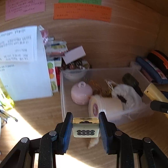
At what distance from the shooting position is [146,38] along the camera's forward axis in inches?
15.23

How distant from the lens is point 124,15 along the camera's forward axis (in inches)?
11.77

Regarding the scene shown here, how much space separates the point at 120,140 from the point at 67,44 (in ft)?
1.131

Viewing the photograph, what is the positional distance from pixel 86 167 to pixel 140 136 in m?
0.159

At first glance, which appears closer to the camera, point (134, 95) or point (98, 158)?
point (98, 158)

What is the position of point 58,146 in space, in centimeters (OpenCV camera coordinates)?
(-2.1, 4.9, 6.3)

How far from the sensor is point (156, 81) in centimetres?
35.1

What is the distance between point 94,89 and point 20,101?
242 mm

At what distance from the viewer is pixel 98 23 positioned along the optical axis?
1.021ft

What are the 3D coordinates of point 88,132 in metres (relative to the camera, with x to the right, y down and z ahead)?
(0.005, 0.058, 0.106)

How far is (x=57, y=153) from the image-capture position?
6.0 centimetres

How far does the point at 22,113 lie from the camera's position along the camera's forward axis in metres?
0.234

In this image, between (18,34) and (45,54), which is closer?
(18,34)

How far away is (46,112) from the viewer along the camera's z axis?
24.7 centimetres

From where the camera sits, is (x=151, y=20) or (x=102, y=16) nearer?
(x=102, y=16)

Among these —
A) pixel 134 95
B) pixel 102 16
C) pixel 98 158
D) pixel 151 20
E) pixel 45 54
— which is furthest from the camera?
pixel 151 20

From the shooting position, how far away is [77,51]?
11.59 inches

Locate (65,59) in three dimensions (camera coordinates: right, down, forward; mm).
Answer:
(-59, -77, 297)

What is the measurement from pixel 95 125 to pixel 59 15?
1.085 ft

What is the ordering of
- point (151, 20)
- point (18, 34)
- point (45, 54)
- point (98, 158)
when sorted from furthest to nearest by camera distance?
1. point (151, 20)
2. point (45, 54)
3. point (98, 158)
4. point (18, 34)

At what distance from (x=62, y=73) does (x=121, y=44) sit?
0.299 meters

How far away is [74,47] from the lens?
0.351 m

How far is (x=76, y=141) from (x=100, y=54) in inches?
13.39
